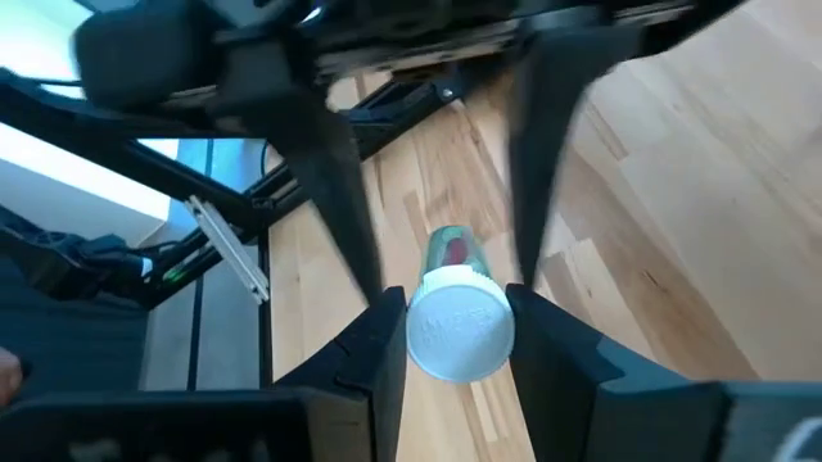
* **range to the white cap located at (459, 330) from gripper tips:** 1.5 cm
